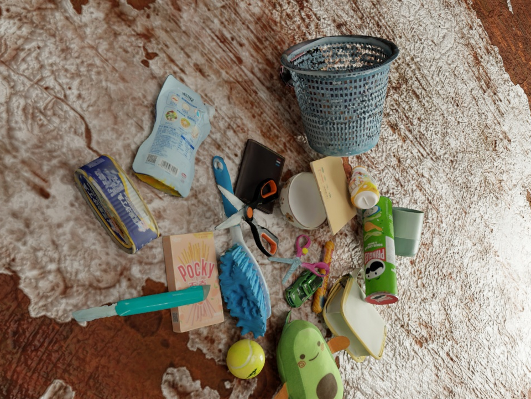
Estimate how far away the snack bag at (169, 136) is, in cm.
85.5
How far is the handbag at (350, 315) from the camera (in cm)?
109.4
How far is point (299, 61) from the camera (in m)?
1.067
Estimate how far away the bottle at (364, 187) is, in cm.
112.9
